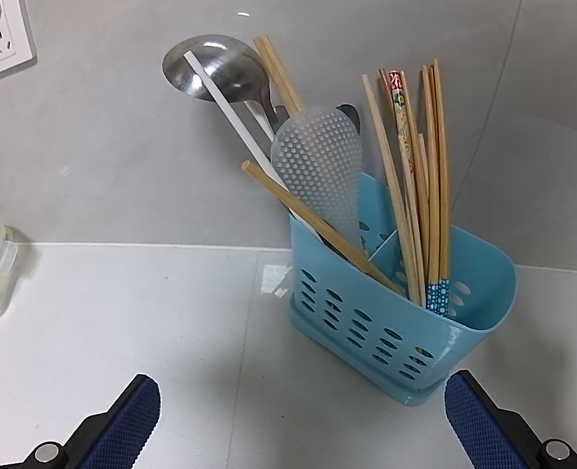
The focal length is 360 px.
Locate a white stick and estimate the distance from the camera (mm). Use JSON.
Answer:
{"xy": [229, 116], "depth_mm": 181}

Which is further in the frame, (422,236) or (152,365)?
(152,365)

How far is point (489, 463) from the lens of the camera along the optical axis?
6.6cm

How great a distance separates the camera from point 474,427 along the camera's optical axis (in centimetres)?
7.8

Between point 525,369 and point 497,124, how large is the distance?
0.792 ft

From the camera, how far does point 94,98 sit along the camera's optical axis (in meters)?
0.263

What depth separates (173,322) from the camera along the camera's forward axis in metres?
0.329

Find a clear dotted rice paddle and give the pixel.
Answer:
(318, 167)

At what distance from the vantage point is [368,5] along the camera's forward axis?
0.678ft

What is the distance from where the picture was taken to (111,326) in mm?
323

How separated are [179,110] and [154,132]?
0.111 feet

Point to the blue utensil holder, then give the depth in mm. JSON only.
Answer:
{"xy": [396, 330], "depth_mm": 222}

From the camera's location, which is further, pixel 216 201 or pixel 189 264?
pixel 189 264

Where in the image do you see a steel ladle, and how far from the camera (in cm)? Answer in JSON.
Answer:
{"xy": [217, 69], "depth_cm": 18.3}

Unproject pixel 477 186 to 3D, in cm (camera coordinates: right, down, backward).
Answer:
(18.1, -5.1, -30.9)

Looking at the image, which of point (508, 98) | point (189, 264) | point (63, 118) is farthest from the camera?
point (189, 264)

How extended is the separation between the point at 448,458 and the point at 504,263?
0.554ft

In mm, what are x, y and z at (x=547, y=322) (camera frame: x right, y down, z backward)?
(300, 92, -324)

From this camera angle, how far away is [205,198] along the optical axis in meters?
0.346

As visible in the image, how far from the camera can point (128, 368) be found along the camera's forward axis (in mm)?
292

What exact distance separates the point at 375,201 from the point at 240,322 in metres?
0.169
